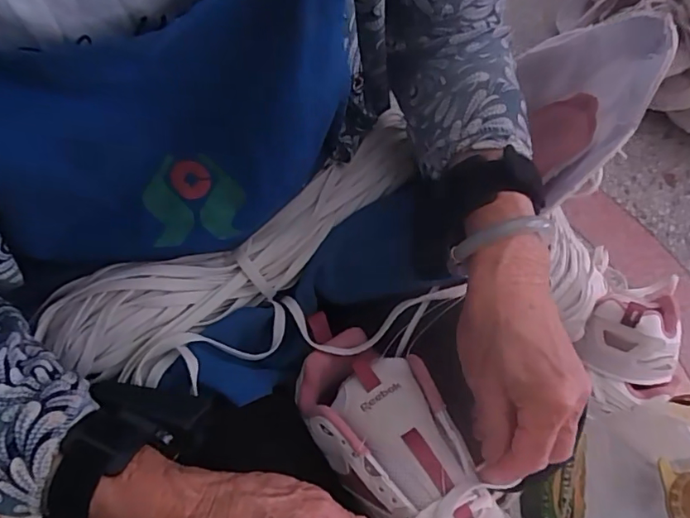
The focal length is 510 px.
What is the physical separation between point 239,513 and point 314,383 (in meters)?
0.147

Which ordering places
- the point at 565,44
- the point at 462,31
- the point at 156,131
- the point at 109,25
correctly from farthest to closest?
1. the point at 565,44
2. the point at 462,31
3. the point at 156,131
4. the point at 109,25

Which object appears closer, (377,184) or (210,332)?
(210,332)

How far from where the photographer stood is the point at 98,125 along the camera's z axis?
0.884 ft

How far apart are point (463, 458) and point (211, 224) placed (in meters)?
0.220

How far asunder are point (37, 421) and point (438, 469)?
0.721 ft

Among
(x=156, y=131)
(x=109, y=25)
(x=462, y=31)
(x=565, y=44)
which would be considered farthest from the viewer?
(x=565, y=44)

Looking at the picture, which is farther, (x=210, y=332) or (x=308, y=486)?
(x=210, y=332)

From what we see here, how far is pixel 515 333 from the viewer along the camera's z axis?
27.7 centimetres

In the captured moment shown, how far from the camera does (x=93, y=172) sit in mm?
304

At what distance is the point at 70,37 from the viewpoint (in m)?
0.221

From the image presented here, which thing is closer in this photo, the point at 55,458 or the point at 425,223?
the point at 55,458

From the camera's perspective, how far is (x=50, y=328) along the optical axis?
349 millimetres

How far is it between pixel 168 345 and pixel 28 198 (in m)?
0.124

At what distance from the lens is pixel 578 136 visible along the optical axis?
409mm

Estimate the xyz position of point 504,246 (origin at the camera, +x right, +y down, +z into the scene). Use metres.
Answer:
(0.091, -0.007, 0.288)

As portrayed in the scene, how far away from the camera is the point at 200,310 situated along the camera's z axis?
1.172ft

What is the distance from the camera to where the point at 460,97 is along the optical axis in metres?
0.325

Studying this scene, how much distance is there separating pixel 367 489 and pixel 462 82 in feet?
0.871

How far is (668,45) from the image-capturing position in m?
0.327

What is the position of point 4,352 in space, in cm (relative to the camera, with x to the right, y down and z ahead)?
(-18.1, 5.0, 27.0)

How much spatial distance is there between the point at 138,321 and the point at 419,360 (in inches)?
7.63

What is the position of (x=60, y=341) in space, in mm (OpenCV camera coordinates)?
(-189, 55, 338)
